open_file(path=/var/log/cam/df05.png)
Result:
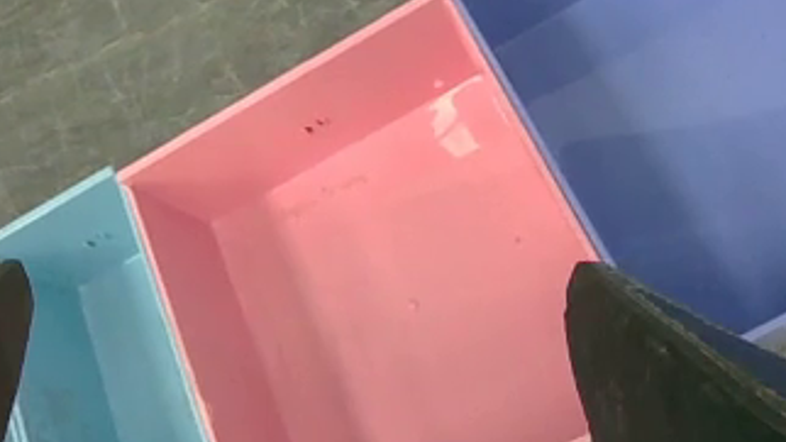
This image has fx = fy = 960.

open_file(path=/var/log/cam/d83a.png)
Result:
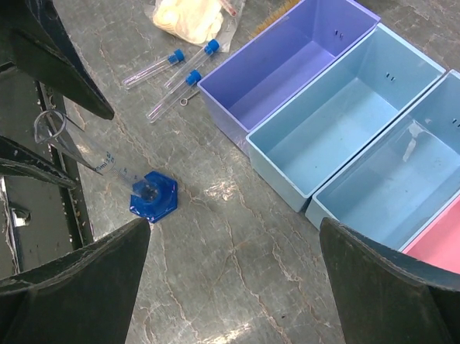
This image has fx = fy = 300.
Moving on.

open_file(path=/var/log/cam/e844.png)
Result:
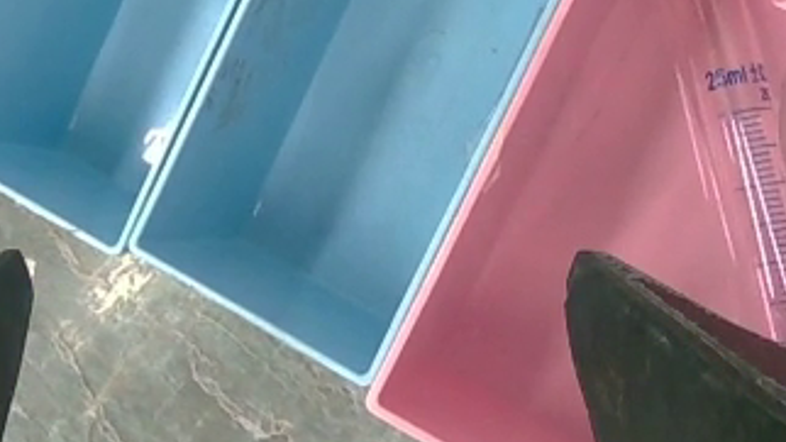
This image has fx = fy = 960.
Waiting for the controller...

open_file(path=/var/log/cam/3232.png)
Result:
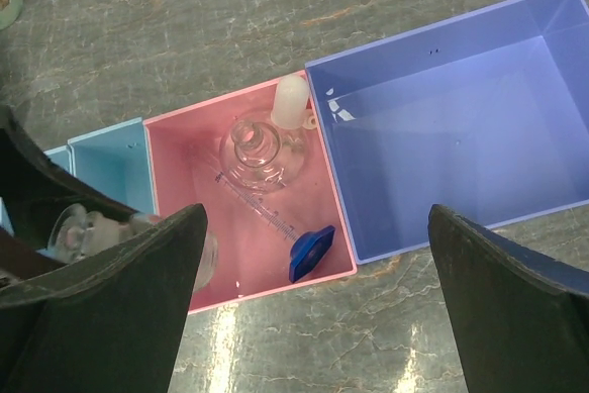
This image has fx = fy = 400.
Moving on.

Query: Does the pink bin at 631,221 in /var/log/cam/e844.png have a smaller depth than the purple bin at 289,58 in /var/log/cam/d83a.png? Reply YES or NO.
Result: YES
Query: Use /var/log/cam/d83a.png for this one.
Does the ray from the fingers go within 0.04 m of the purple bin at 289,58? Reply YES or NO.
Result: NO
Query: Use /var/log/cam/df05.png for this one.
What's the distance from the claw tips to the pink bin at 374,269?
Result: 0.262 m
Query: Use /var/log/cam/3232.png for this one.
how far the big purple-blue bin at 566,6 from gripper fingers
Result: 0.298 m
